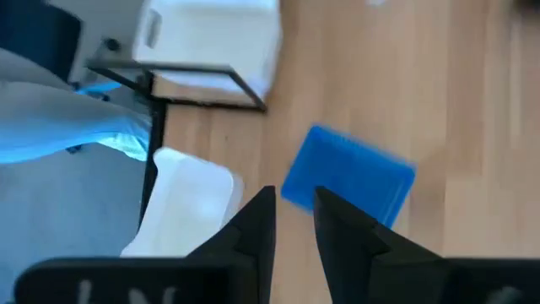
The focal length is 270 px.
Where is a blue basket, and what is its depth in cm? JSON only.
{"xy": [366, 176], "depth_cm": 41.6}
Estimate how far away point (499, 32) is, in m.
0.395
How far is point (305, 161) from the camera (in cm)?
40.9
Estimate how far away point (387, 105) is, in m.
0.422
